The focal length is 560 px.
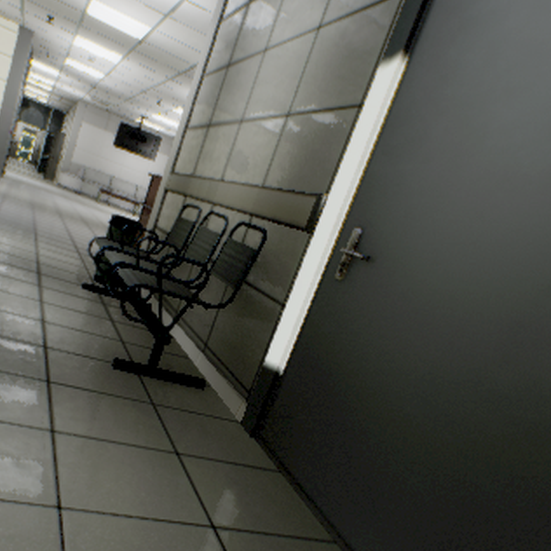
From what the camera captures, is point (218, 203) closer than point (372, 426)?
No

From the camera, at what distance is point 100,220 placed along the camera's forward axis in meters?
13.0

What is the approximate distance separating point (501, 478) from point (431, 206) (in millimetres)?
988

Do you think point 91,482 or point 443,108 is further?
point 443,108

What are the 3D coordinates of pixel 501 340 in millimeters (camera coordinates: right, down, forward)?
(625, 200, 1624)

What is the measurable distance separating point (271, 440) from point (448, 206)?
1.24 metres

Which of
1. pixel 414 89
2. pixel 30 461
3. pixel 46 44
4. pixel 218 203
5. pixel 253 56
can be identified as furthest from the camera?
pixel 46 44

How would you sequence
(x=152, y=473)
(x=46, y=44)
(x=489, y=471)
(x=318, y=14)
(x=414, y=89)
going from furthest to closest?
(x=46, y=44) > (x=318, y=14) > (x=414, y=89) > (x=152, y=473) > (x=489, y=471)

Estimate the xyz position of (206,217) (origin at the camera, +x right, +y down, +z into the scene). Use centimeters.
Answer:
(-53, -39, 421)

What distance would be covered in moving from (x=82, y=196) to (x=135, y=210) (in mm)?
2080

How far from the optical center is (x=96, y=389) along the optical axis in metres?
2.50

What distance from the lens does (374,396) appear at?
199 cm

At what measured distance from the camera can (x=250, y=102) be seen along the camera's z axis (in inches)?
166

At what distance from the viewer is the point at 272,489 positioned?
215cm

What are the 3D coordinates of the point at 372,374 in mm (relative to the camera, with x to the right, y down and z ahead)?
(346, 375, 2046)

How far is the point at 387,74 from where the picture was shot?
2618 millimetres

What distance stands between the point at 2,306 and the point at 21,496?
82.1 inches

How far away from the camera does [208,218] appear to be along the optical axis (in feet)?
14.1

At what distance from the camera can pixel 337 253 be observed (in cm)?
252

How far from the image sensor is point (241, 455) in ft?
7.77

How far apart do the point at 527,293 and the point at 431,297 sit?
0.36 meters

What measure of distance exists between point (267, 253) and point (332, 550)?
1.73 meters

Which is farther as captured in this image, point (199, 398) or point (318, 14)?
point (318, 14)
